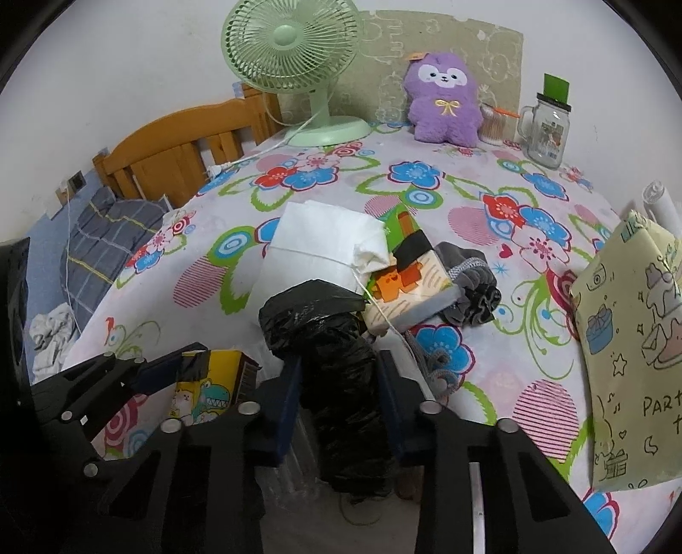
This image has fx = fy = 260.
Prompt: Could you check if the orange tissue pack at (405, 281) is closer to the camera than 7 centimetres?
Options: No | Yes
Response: No

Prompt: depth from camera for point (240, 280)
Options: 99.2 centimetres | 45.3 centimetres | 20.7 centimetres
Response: 20.7 centimetres

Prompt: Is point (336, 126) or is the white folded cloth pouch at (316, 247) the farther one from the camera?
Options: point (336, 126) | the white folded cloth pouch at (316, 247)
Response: point (336, 126)

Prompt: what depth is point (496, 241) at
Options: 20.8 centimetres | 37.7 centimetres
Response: 20.8 centimetres

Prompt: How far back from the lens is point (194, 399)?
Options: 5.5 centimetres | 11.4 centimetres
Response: 11.4 centimetres

